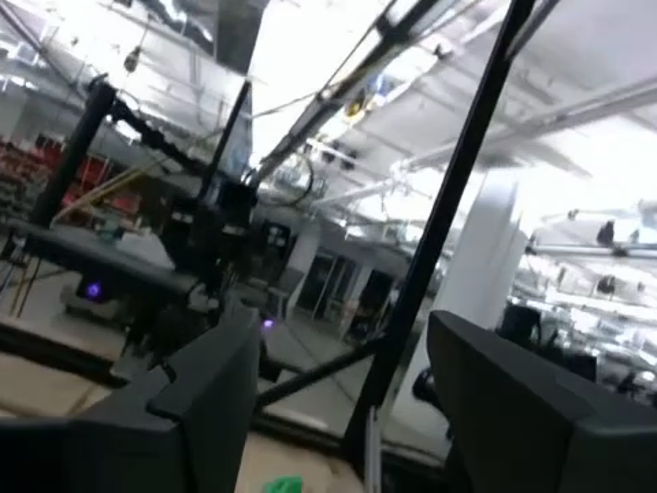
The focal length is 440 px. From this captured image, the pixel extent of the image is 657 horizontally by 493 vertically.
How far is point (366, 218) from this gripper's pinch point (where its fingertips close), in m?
4.87

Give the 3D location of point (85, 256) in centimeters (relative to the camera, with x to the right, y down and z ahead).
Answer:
(-51.6, 2.2, 90.9)

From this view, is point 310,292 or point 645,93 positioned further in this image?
point 310,292

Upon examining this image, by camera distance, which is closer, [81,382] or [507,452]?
[507,452]

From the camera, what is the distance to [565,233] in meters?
4.69

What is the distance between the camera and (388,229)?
492.3 cm

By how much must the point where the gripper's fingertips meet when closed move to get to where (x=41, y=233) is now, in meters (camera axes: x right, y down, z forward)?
(-0.633, -0.049, 0.822)

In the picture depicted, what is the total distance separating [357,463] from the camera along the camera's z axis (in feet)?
2.59

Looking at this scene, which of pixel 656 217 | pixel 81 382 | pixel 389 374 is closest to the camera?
pixel 81 382

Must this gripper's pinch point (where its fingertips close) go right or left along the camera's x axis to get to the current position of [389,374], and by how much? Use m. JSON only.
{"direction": "right", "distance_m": 0.106}

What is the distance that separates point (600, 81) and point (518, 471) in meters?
3.64

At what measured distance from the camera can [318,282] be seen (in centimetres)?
451.4

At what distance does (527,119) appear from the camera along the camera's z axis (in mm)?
3556

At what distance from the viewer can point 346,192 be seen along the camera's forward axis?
4.97 m

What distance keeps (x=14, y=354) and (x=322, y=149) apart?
14.867 feet

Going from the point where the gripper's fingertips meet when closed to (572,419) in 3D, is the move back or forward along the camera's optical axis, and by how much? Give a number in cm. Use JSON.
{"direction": "back", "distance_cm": 5.0}

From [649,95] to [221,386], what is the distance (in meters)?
3.56

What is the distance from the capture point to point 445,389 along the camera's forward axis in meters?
0.10

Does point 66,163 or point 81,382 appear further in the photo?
point 66,163

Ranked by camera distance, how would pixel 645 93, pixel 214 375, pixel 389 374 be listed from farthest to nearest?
pixel 645 93, pixel 389 374, pixel 214 375

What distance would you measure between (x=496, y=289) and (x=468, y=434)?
4172 millimetres

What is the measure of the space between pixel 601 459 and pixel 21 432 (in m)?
0.06

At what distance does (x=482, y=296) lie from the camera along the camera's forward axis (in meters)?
3.98

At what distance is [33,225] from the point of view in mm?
938

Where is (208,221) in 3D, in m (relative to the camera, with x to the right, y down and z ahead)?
(-0.170, -0.036, 0.617)

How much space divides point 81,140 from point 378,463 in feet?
2.79

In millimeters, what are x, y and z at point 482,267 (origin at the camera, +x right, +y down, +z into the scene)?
(1372, 191, 4046)
